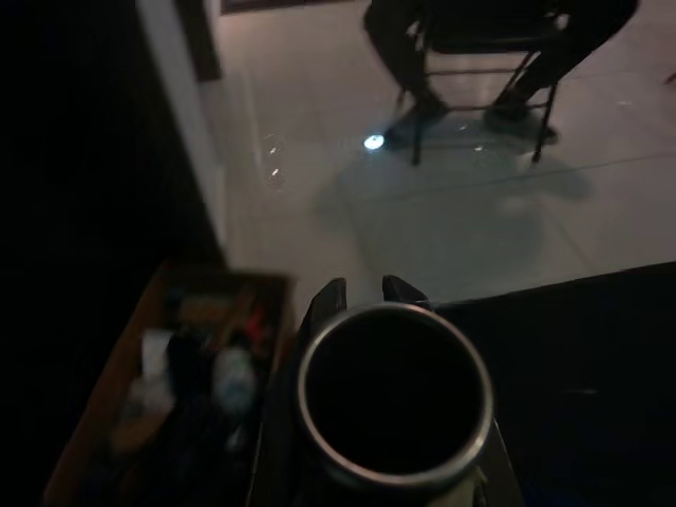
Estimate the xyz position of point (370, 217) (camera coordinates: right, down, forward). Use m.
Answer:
(0.069, -0.087, 0.938)

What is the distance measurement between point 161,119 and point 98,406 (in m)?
0.377

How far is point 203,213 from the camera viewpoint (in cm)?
69.3

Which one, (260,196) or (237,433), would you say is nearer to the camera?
(237,433)

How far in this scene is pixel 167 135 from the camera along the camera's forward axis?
0.581 metres

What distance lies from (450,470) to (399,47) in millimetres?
989

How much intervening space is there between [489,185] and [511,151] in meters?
0.144

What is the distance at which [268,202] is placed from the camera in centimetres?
96.8

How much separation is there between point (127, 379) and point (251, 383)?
0.178m

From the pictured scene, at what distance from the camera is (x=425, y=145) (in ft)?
3.557

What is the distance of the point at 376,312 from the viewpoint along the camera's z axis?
6.2 cm

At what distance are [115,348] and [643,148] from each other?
4.094 feet

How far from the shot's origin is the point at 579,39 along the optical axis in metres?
0.931

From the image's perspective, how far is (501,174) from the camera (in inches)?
39.95

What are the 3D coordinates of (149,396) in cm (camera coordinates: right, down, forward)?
(-24.8, 18.4, 55.1)

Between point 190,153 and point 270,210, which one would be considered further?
point 270,210

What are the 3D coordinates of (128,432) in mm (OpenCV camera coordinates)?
(-253, 212, 503)

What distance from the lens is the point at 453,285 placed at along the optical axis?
0.820 metres

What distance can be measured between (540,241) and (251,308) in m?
0.622

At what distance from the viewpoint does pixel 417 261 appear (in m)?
0.863
